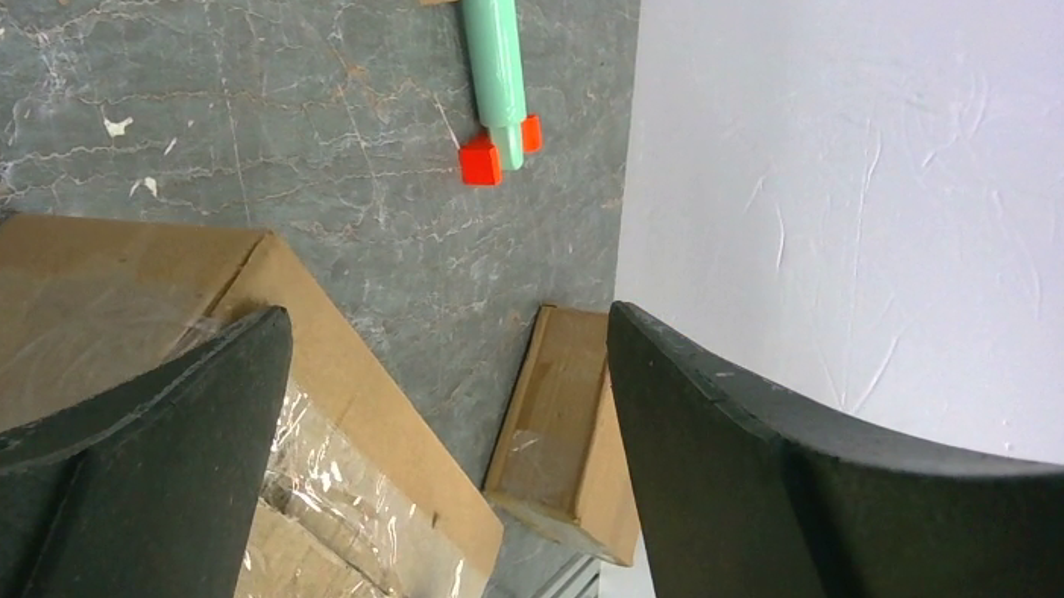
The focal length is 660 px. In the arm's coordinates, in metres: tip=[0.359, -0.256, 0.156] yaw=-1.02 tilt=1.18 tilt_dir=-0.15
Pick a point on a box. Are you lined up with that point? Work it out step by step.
Box: at (557, 483)
Going straight down, the gripper lands at: (332, 306)
Error right in the picture ≈ 0.305 m
Error up in the picture ≈ -0.192 m
Picture right, in the arm's axes = (cos(yaw), sin(yaw)) = (cos(-1.02), sin(-1.02)) = (0.523, -0.852)
Picture up, in the arm's axes = (-sin(yaw), cos(yaw)) = (0.852, 0.523)
Move = error right × picture right + error up × picture up = 0.305 × (0.523, -0.852) + (-0.192) × (0.852, 0.523) = (-0.004, -0.360) m
Target = tip + move = (0.359, -0.256) + (-0.004, -0.360) = (0.355, -0.616) m
Distance to move = √((-0.004)² + (-0.360)²) = 0.360 m
Lined up (within 0.02 m)? 0.360 ≥ 0.02, so no
